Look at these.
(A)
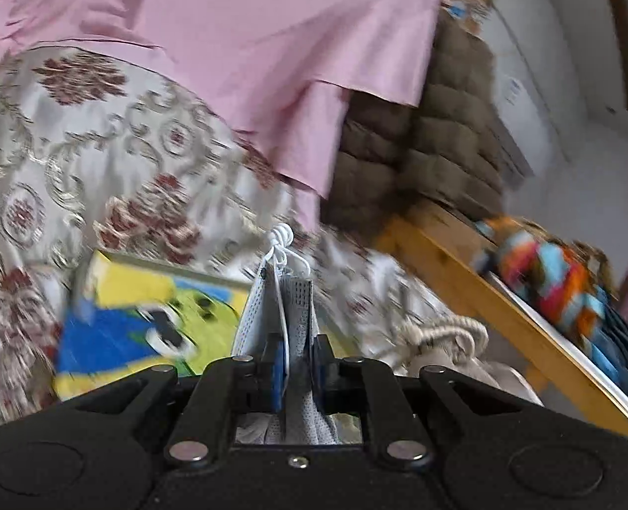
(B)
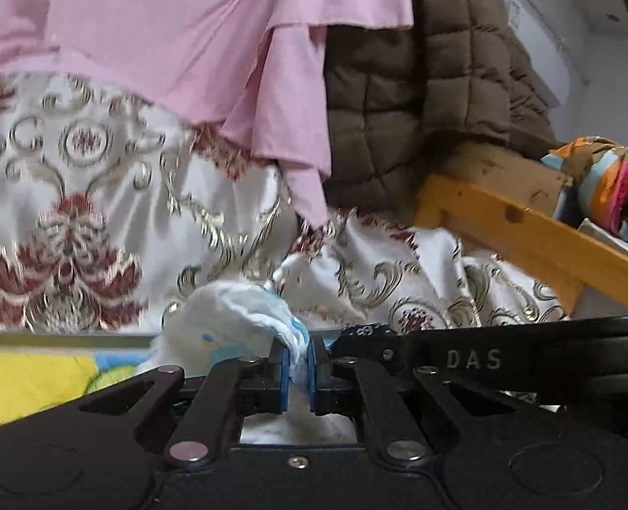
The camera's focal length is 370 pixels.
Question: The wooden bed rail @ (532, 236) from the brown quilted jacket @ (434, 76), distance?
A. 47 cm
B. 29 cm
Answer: B.

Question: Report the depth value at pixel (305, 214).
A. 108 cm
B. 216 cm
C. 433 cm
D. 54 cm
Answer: D.

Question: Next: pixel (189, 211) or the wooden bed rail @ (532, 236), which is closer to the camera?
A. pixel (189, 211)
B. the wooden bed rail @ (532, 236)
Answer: A.

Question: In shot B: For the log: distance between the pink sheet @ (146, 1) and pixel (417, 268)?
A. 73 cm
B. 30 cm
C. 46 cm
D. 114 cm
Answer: A.

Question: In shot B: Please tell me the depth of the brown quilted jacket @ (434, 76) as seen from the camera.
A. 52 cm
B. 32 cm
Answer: A.

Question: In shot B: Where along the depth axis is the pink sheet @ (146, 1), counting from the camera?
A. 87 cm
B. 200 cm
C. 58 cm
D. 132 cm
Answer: C.

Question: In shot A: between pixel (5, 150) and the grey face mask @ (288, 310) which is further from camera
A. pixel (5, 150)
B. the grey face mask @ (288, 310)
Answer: A.

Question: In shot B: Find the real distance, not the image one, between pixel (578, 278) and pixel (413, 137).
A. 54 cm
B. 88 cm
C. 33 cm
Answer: C.

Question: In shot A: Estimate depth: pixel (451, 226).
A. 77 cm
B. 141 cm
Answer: A.

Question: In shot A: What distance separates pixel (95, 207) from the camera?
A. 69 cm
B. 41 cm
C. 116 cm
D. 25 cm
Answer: B.

